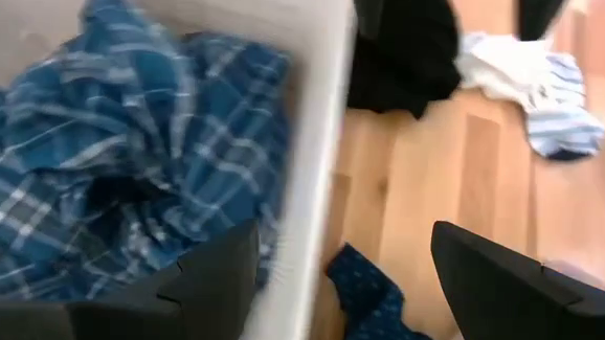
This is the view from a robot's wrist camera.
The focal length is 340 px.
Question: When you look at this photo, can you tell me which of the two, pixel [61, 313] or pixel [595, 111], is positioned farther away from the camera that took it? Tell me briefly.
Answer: Looking at pixel [61, 313] and pixel [595, 111], the one further back is pixel [595, 111].

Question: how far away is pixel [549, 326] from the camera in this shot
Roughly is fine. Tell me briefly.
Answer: The distance from the camera to pixel [549, 326] is 6 centimeters.

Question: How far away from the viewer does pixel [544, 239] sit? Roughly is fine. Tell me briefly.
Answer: Pixel [544, 239] is at a depth of 39 centimeters.

